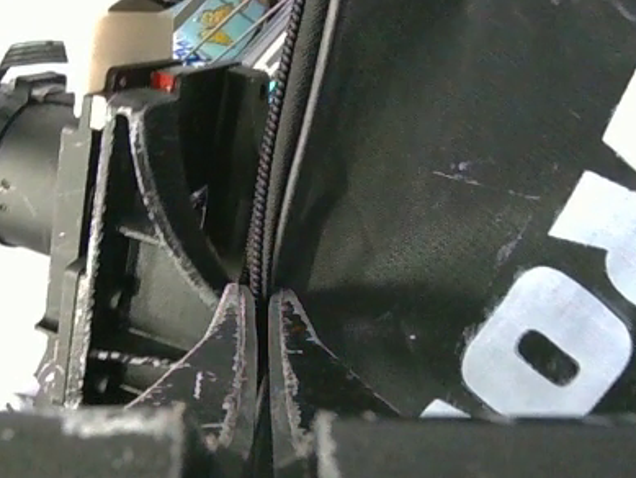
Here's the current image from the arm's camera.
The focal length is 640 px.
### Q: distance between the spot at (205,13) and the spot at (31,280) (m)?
Somewhere around 0.424 m.

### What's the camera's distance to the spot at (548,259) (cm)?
Estimated at 18.9 cm.

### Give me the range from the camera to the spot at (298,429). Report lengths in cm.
7.2 cm, roughly.

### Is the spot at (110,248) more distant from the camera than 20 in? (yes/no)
no

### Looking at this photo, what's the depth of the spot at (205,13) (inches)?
Roughly 23.4 in.

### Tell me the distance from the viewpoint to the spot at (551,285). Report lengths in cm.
Approximately 19.1 cm.

